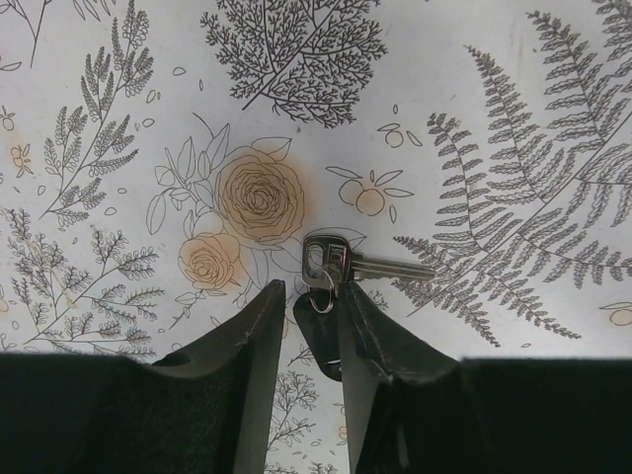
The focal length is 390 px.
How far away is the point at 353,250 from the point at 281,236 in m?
0.029

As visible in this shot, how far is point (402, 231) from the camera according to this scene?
0.473 ft

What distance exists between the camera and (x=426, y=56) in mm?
121

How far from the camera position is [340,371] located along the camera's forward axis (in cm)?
17.4

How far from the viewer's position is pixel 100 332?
20.4cm

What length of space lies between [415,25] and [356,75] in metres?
0.023

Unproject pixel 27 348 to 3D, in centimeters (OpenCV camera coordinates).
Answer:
(-17.0, 6.2, 22.2)

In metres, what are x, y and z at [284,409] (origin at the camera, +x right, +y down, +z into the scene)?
(-0.017, 0.084, 0.193)

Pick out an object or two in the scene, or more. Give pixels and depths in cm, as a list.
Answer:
- keys [335, 266]: 15.4 cm

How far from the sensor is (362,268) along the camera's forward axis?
152 mm

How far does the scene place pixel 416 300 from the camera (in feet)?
0.504

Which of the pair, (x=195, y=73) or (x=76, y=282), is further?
(x=76, y=282)

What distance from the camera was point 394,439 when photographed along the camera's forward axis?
5.7 centimetres

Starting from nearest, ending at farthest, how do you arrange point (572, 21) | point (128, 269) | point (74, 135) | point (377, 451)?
point (377, 451)
point (572, 21)
point (74, 135)
point (128, 269)

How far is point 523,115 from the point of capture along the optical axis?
121 millimetres

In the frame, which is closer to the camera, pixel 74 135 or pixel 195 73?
pixel 195 73

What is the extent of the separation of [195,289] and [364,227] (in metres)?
0.086

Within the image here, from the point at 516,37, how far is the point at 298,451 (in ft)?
0.677
